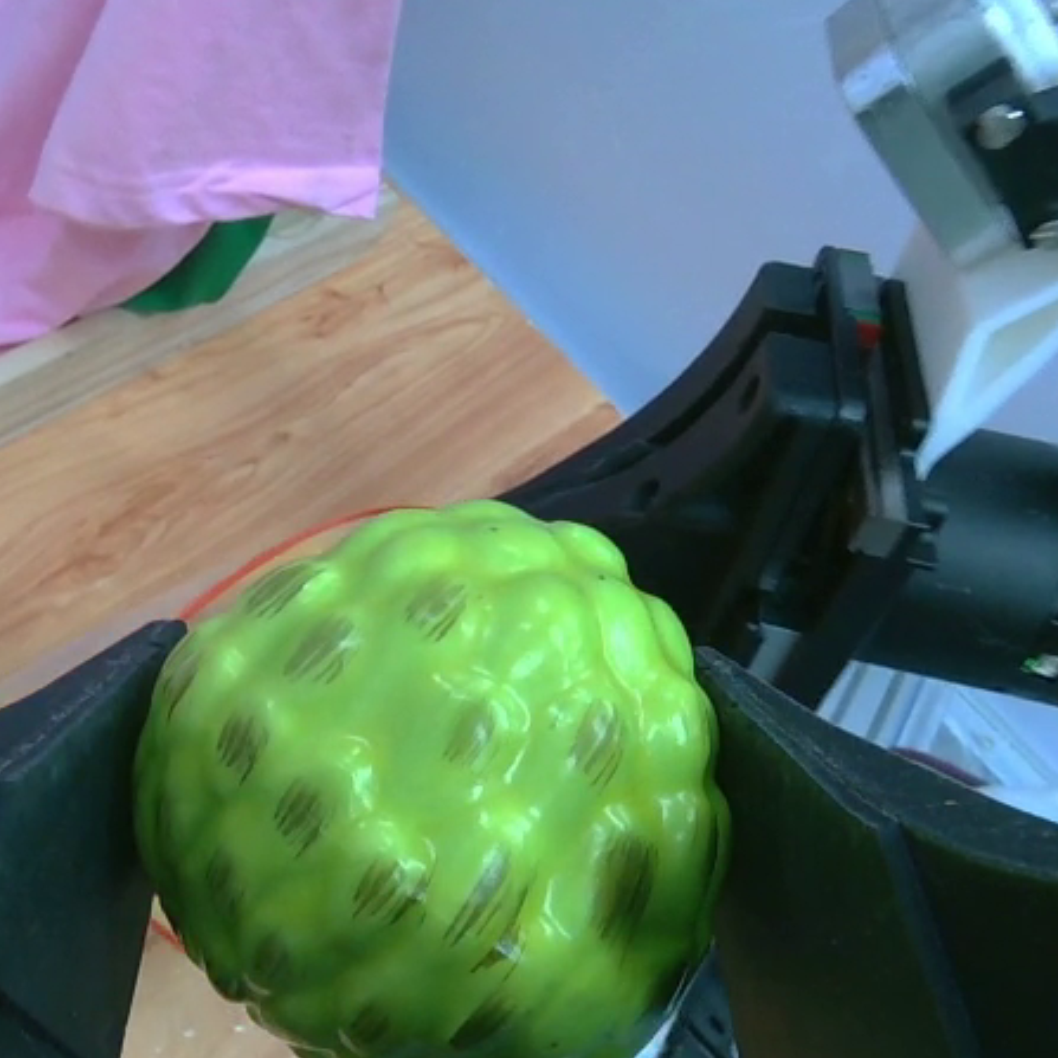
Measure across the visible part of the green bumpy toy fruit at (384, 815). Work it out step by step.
Real span ≈ 7.0 cm
Opposite edges: (141, 842), (710, 779)
Span in the image = √((710 - 141)² + (842 - 779)²) = 572 px
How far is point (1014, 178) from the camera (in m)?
0.138
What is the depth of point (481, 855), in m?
0.095
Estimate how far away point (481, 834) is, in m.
0.096
